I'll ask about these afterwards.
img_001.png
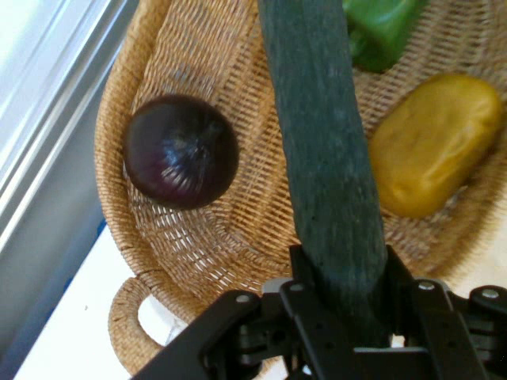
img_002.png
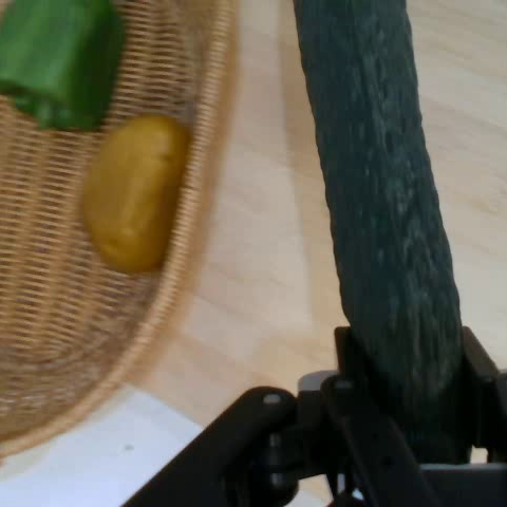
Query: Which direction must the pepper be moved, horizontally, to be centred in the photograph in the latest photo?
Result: right
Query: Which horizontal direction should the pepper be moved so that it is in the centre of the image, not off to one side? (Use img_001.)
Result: left
